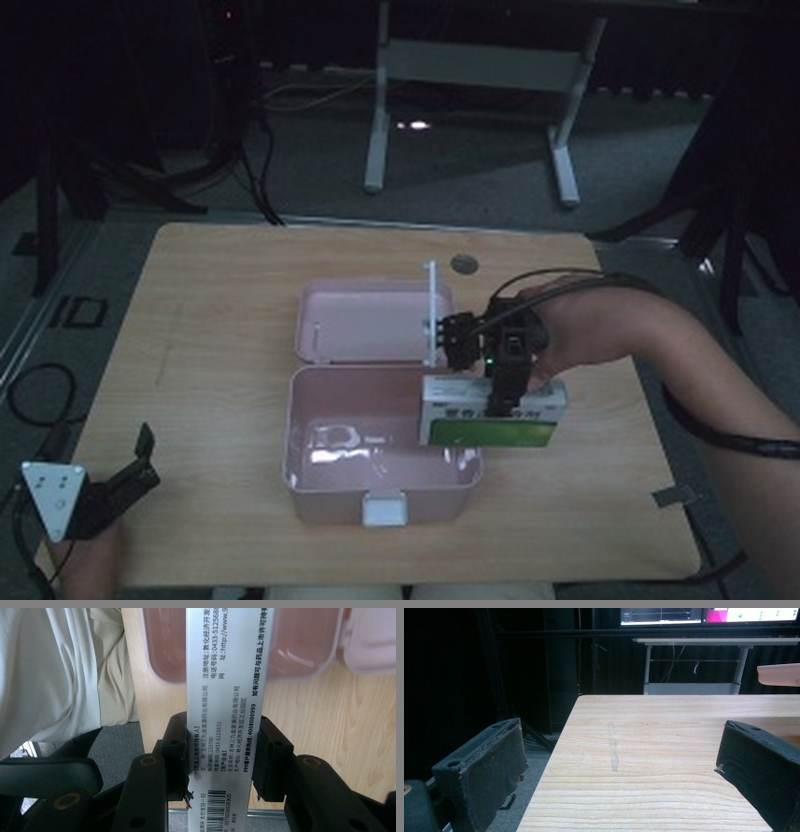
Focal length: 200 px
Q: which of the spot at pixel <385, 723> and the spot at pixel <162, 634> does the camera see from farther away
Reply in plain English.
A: The spot at pixel <385, 723> is the more distant one.
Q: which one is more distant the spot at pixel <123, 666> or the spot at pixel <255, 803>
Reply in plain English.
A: Looks like the spot at pixel <255, 803>.
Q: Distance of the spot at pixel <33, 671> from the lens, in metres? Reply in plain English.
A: The camera is 0.277 m from the spot at pixel <33, 671>.
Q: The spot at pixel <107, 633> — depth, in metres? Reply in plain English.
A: Around 0.337 m.
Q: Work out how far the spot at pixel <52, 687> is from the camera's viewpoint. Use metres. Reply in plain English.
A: 0.308 m or so.
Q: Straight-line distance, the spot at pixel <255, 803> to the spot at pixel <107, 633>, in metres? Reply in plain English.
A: They're about 0.417 m apart.
